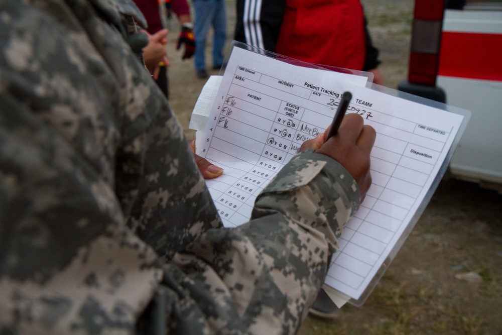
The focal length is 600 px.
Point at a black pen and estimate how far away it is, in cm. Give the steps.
Location: (339, 115)
Edges: (325, 141), (349, 92)
Apparent span = √((349 - 325)² + (141 - 92)²) = 55 px
Physical span ≈ 6.3 cm
Depth = focal length × physical span / apparent span = 600 × 6.3 / 55 = 68.7 cm
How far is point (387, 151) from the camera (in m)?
0.755
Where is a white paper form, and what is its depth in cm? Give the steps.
Location: (299, 116)
Edges: (215, 104), (424, 196)
Apparent span = √((424 - 215)² + (196 - 104)²) = 228 px
Physical span ≈ 30.2 cm
Depth = focal length × physical span / apparent span = 600 × 30.2 / 228 = 79.5 cm
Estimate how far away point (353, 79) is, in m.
0.797
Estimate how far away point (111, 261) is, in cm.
52.2
